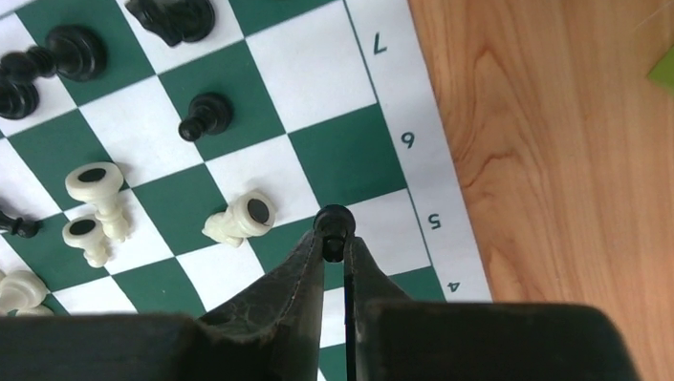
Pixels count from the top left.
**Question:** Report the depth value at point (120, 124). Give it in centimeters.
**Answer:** Approx. 16.3 cm

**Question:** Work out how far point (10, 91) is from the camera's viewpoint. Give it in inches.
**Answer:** Approx. 6.0 in

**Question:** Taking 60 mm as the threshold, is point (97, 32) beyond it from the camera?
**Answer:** Yep

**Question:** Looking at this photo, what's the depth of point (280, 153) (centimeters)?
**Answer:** Approx. 16.3 cm

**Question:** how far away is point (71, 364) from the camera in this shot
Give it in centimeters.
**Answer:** Approx. 3.2 cm

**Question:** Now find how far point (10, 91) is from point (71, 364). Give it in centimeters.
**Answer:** Approx. 16.3 cm

